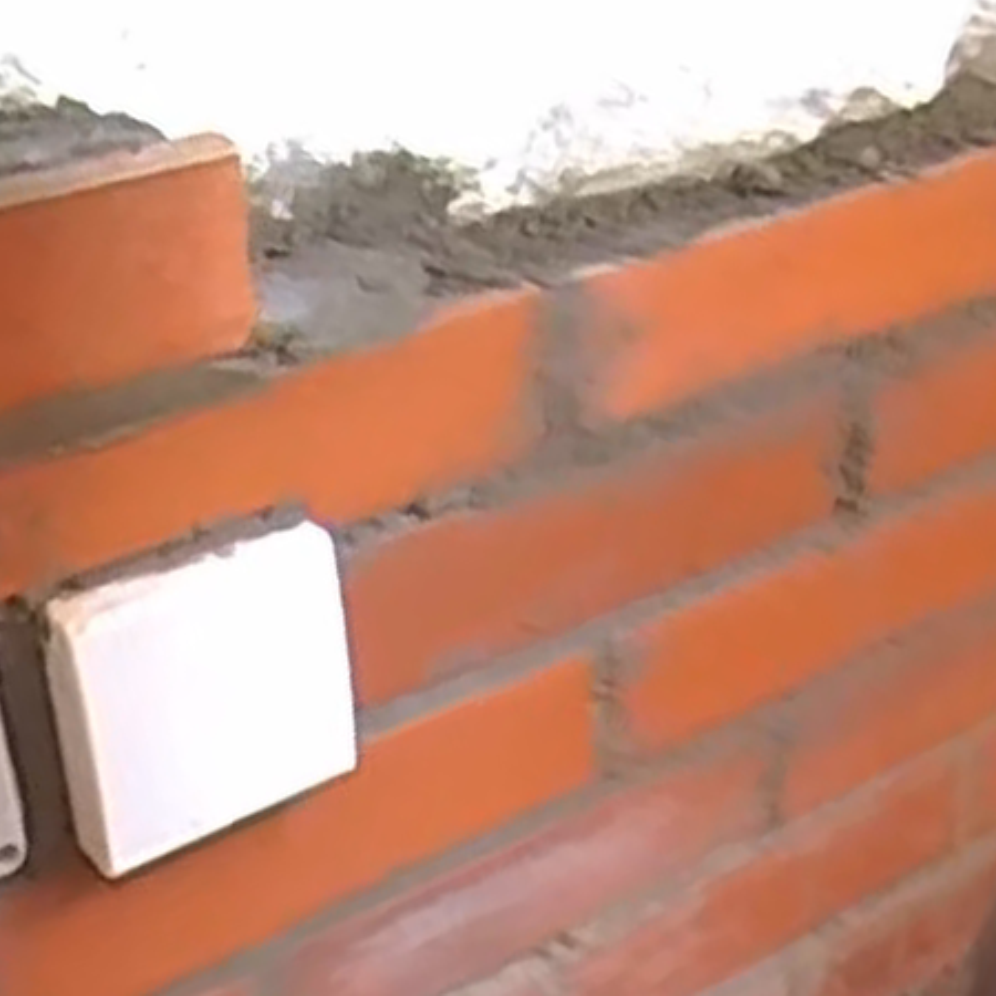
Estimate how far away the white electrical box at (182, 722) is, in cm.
53.0
